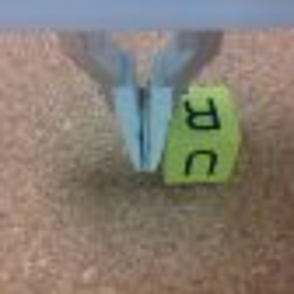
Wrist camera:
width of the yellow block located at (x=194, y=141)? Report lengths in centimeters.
3.2 cm or so.
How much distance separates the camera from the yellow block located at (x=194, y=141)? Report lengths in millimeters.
163 mm, roughly.
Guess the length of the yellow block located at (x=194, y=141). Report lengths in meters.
About 0.045 m.
